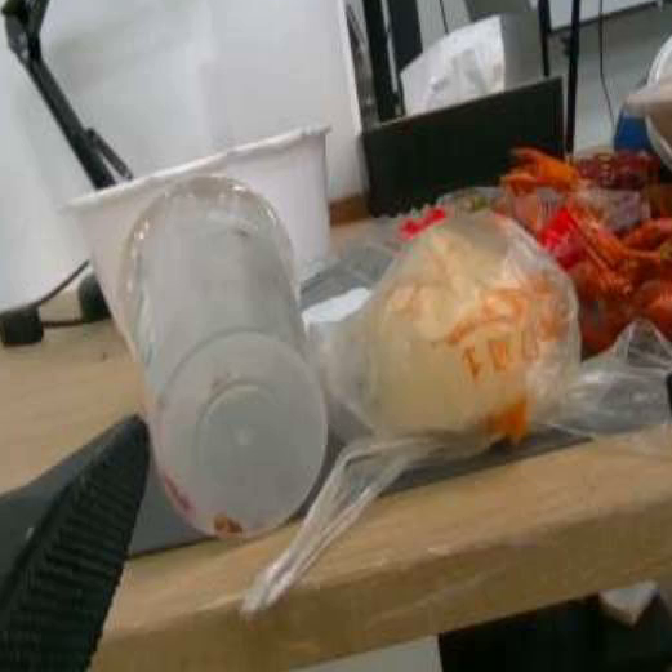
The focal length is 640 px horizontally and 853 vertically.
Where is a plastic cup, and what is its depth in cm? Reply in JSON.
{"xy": [210, 292], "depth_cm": 22.1}
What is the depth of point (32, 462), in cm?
32.4
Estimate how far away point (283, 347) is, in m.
0.20
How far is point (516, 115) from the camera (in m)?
0.69
